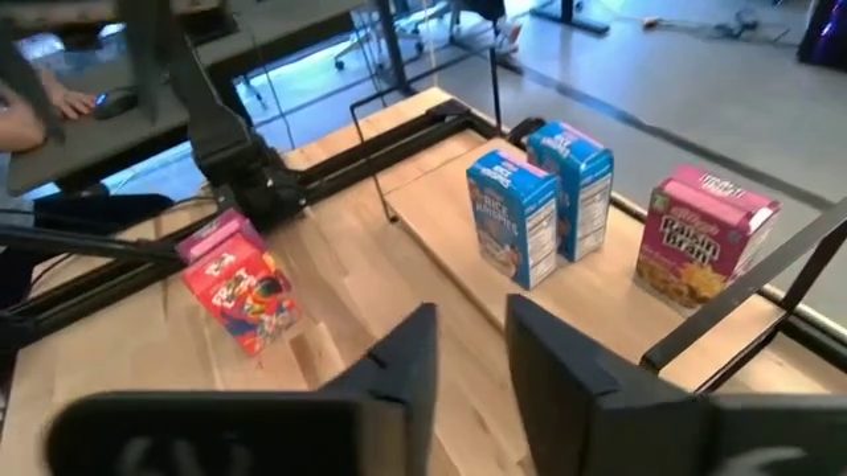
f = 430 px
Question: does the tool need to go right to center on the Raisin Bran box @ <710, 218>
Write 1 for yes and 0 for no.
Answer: 1

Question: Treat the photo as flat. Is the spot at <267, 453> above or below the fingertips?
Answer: below

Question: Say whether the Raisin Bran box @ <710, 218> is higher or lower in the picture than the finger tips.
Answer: higher

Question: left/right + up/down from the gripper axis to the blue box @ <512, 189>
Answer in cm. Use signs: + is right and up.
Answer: 5.8, -3.2

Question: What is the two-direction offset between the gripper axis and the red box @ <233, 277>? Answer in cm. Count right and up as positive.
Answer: -21.3, -13.5

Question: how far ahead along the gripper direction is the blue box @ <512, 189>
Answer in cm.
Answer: 25.6

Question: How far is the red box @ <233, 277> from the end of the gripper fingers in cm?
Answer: 39.3

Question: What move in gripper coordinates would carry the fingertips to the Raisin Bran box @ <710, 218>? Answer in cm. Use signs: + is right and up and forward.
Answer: 19.0, -3.8, 19.5

